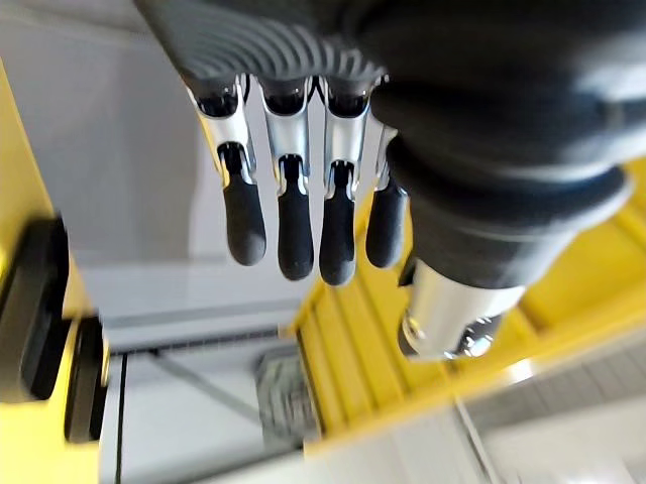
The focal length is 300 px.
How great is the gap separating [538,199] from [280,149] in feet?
0.343

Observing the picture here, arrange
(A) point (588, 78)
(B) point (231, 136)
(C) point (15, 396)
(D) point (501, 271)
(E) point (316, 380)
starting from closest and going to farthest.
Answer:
1. (A) point (588, 78)
2. (D) point (501, 271)
3. (B) point (231, 136)
4. (C) point (15, 396)
5. (E) point (316, 380)

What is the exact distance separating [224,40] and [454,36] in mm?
50

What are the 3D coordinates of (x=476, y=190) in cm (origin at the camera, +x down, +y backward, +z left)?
(-1.1, -5.7, -2.7)

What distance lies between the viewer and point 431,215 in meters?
0.065

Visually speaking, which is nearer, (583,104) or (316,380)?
(583,104)

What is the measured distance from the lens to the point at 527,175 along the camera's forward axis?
0.170 feet

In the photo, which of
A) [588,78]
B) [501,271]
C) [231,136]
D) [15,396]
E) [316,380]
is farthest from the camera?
[316,380]

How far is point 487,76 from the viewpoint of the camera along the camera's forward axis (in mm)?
48

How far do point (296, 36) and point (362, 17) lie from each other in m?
0.016

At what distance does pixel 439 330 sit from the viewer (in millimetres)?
96

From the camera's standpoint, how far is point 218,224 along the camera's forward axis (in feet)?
3.463

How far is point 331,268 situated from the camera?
0.144m

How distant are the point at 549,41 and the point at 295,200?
0.106m

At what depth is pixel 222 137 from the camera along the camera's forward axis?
121 millimetres

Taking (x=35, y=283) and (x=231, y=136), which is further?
(x=35, y=283)

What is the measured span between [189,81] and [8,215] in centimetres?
42.6

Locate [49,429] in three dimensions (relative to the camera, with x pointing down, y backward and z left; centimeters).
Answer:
(28.2, -47.3, 44.4)

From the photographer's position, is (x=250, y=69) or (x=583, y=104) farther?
(x=250, y=69)

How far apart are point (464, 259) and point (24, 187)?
0.550 meters

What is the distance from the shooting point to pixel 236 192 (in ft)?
0.428

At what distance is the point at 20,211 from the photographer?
14.92 inches

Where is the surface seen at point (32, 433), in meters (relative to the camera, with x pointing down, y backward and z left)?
(0.254, -0.415, 0.415)
